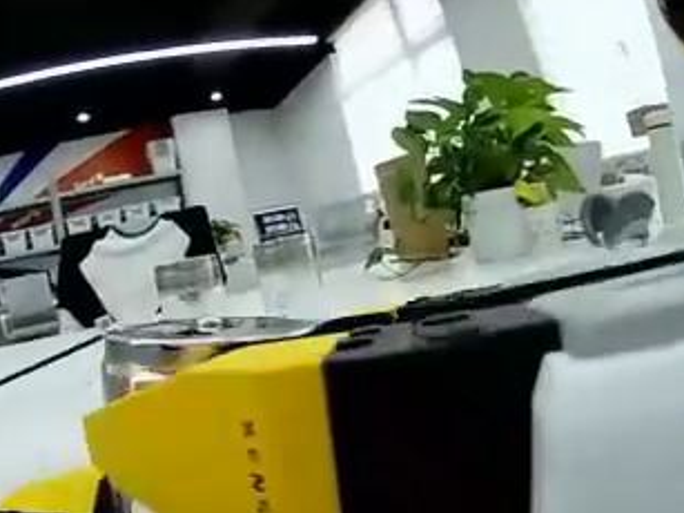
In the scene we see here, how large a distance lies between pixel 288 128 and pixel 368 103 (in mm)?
1813

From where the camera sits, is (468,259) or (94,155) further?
(94,155)

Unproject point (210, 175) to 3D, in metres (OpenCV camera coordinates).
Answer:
(-1.485, -0.942, 5.169)

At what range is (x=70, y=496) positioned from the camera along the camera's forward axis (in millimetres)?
77

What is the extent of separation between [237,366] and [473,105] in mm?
935

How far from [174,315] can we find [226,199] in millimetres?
5043

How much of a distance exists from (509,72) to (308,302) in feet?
8.93

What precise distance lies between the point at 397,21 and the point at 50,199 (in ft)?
13.19

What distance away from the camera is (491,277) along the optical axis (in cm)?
72.3

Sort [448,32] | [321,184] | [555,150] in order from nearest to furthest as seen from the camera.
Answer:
1. [555,150]
2. [448,32]
3. [321,184]

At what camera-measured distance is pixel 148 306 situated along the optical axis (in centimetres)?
111.7

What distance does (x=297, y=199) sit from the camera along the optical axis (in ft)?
18.69

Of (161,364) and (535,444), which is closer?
(535,444)

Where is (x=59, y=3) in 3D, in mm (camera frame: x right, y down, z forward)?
(-1973, -1933, 2641)

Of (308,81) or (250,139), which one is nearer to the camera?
(308,81)

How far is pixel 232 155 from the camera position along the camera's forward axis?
17.492ft

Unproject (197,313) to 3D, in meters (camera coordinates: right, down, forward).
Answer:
(-0.113, 0.045, 0.354)

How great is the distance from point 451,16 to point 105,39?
2.87 m

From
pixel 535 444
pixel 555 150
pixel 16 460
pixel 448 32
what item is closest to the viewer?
pixel 535 444

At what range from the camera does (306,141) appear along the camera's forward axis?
532.6cm

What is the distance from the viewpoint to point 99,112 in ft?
15.63

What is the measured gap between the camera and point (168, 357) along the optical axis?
0.237ft

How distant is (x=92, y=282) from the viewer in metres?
1.13
